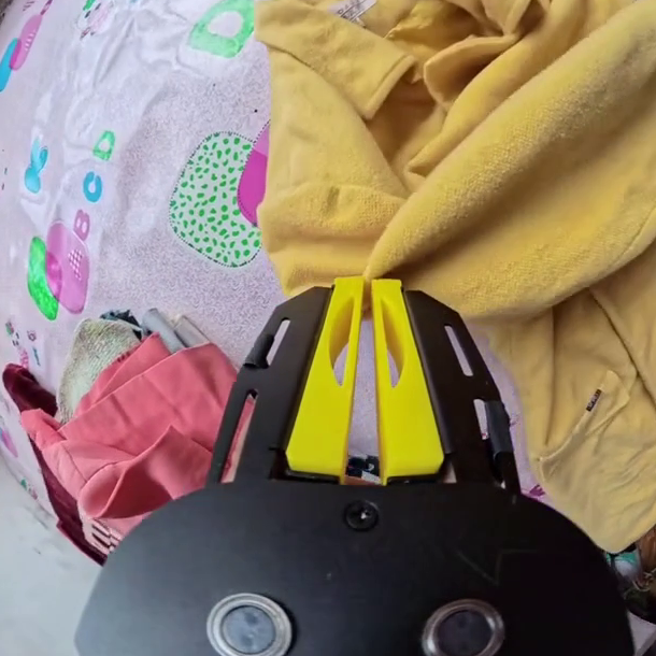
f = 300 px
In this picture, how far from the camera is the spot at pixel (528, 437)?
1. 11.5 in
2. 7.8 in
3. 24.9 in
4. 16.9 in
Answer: 1
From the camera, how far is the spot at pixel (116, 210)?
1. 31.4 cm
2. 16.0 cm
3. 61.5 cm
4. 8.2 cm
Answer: 1
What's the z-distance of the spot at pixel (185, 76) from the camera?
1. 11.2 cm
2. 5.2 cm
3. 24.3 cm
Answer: 3
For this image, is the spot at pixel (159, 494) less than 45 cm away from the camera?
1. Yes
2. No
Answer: 1
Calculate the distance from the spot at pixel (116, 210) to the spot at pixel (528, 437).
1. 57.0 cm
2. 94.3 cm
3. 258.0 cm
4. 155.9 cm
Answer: 1
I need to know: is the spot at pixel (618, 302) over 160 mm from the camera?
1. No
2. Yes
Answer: 2
